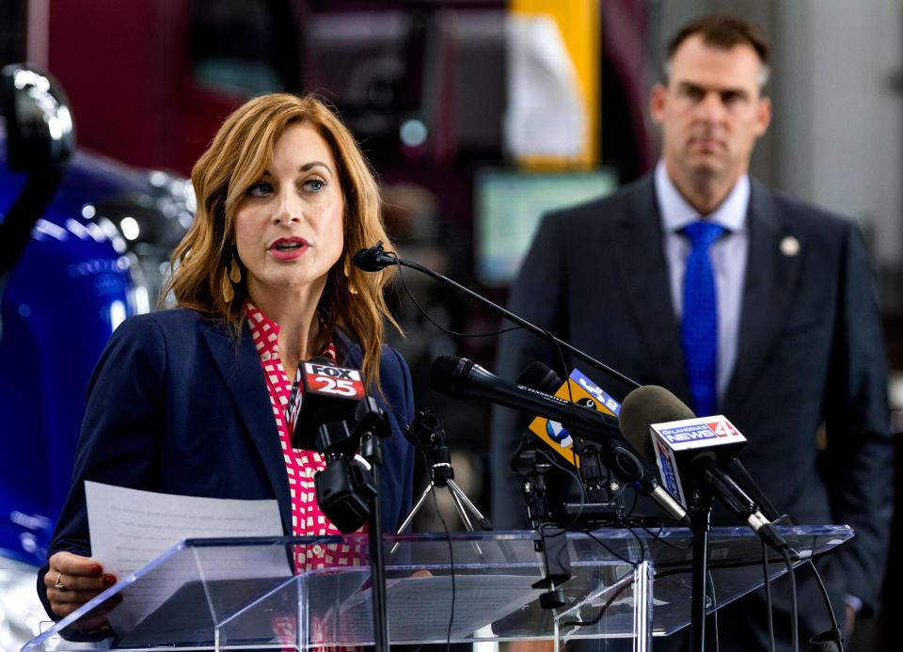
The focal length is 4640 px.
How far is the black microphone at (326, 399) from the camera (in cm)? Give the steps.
Edges: (315, 359), (315, 451)
Physical size parallel to the image plane ≈ 8.3 cm
Size in the image = 451 - 359 = 92 px
Distance from the camera = focal length × physical size / size in the image = 4640 × 8.3 / 92 = 418.6 cm
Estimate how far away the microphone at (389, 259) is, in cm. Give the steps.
Edges: (352, 259), (642, 386)
Physical size parallel to the image plane ≈ 30.0 cm
Size in the image = √((642 - 352)² + (386 - 259)²) = 317 px
Distance from the camera = focal length × physical size / size in the image = 4640 × 30.0 / 317 = 439.1 cm
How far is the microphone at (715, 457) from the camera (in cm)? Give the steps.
Edges: (652, 385), (780, 551)
Physical size parallel to the image plane ≈ 19.3 cm
Size in the image = √((780 - 652)² + (551 - 385)²) = 210 px
Distance from the camera = focal length × physical size / size in the image = 4640 × 19.3 / 210 = 426.4 cm
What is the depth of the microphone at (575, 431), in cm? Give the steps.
Edges: (433, 362), (688, 523)
Physical size parallel to the image plane ≈ 28.3 cm
Size in the image = √((688 - 433)² + (523 - 362)²) = 302 px
Distance from the camera = focal length × physical size / size in the image = 4640 × 28.3 / 302 = 434.8 cm
